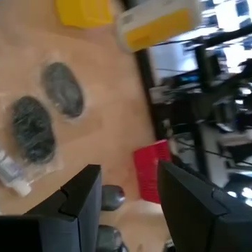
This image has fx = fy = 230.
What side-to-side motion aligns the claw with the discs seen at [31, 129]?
11.5 cm left
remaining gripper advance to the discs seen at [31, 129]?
19.8 cm
